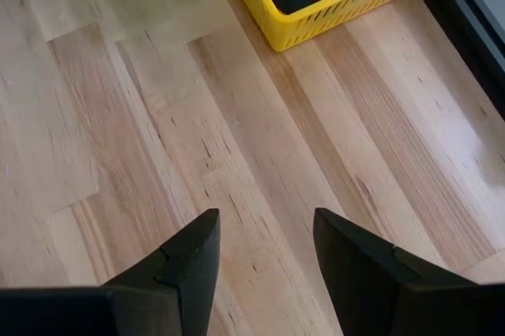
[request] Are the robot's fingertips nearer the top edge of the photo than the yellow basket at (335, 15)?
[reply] Nope.
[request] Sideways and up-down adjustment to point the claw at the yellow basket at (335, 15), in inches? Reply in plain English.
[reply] That's 2.0 inches to the right and 3.2 inches up.
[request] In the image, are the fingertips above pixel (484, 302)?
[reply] Yep.
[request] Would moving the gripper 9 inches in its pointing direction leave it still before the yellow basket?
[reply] nope
